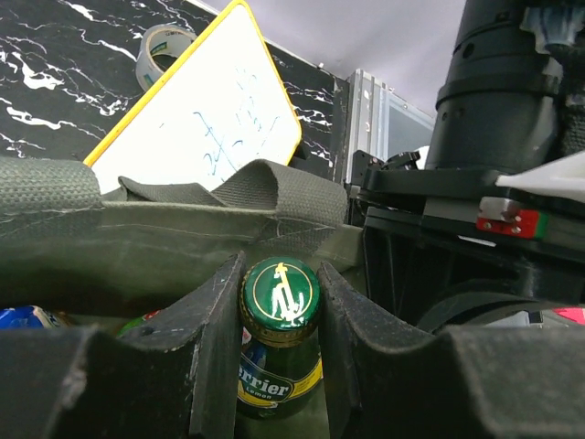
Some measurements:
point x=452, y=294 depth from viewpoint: 0.134 meters
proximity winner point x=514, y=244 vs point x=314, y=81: point x=514, y=244
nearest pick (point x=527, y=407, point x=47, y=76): point x=527, y=407
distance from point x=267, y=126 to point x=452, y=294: 0.389 meters
